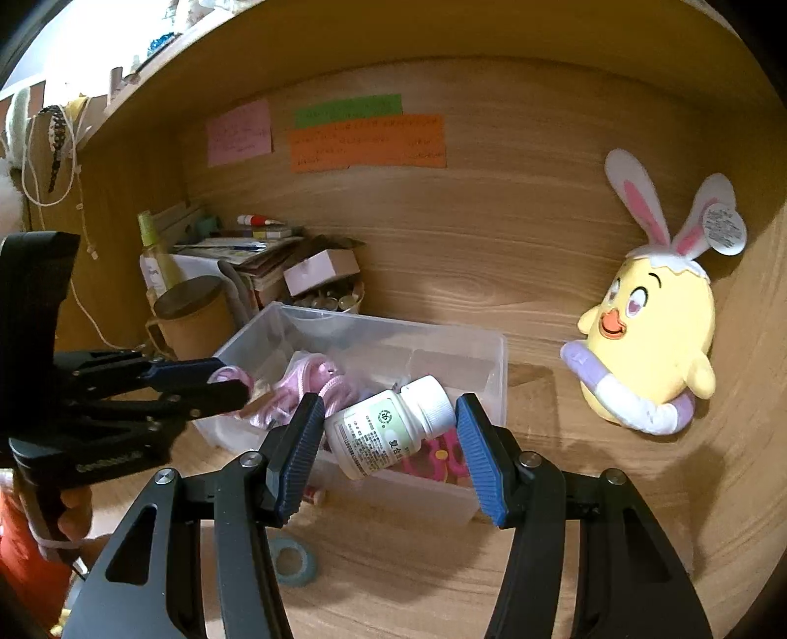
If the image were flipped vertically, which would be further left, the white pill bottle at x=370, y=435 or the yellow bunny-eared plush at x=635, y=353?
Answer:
the white pill bottle
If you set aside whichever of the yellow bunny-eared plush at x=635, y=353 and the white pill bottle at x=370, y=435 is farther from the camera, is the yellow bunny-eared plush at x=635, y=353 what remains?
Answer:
no
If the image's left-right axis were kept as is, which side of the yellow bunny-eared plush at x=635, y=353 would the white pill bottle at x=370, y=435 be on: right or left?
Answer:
left
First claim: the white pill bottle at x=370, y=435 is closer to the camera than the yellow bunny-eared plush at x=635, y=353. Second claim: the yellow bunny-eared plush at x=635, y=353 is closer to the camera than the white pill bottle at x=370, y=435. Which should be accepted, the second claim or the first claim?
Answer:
the first claim
